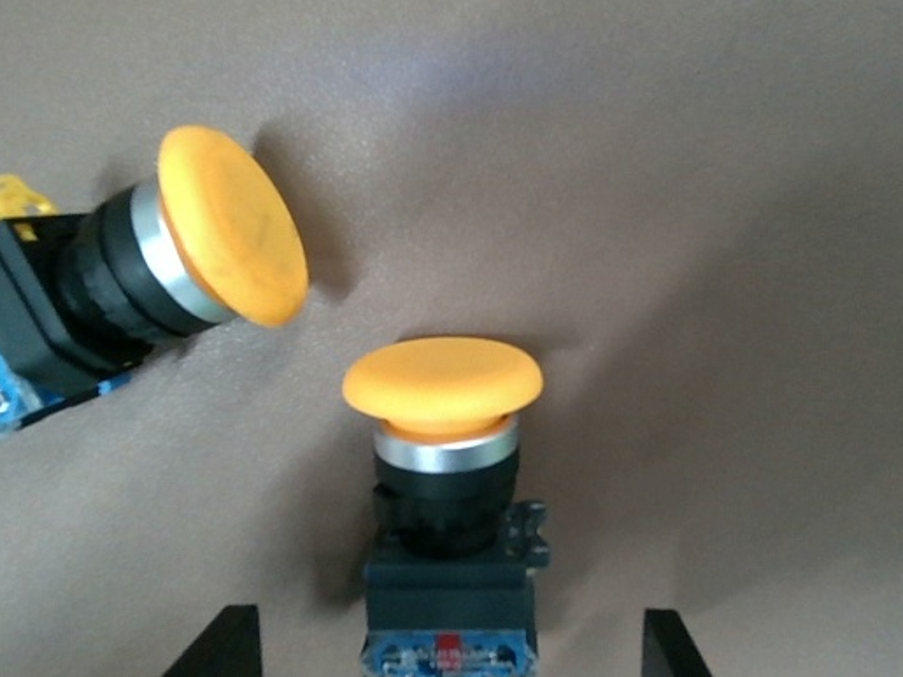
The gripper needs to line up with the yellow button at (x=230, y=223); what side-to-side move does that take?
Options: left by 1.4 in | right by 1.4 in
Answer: left by 1.4 in
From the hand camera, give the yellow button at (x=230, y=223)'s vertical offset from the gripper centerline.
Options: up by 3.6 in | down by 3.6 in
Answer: up by 3.6 in
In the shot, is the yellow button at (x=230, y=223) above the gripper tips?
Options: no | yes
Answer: yes
